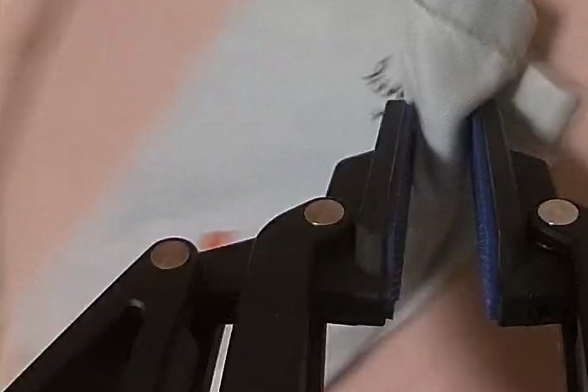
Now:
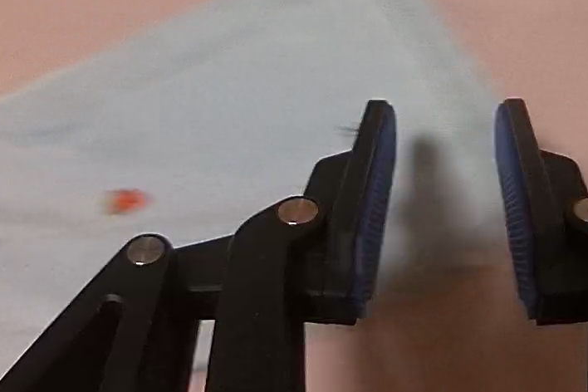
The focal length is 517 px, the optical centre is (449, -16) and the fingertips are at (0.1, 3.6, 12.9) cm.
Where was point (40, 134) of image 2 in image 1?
[130, 219]
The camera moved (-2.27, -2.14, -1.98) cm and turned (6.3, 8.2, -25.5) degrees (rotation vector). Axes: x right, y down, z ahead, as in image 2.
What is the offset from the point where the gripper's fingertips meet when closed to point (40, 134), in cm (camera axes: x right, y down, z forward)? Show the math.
In image 1: (130, 219)
Lens distortion: significant, but it mostly cancels in the depth
Without the rotation = (130, 219) rotated by (-6.3, -8.2, 25.5) degrees = (-100, 113)
Disparity in x = -100 - 40 = -140 px
Pixels from centre = -100 - 449 = -549 px
Depth = (focal length * move right - pixels from centre * move ahead) / disparity = (517 * (-2.27) - (-549) * (-1.98)) / (-140) = (-1173.59 - 1087.02) / (-140) = -2260.61 / (-140) = 16.1 cm
Right of the camera: about -17.4 cm
Down from the camera: about 6.4 cm
Offset = (right, down, depth) - fingertips = (-17.4, 6.4, 16.1) - (0.1, 3.6, 12.9) = (-17.5, 2.8, 3.2) cm
Between the fingers? no
